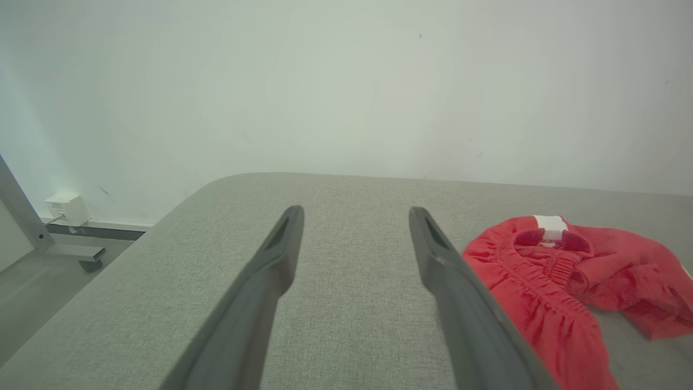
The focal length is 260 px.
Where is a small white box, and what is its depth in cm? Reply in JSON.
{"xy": [65, 209], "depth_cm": 76.8}
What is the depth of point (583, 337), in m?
0.14
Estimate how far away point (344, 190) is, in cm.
42.0
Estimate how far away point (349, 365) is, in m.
0.19
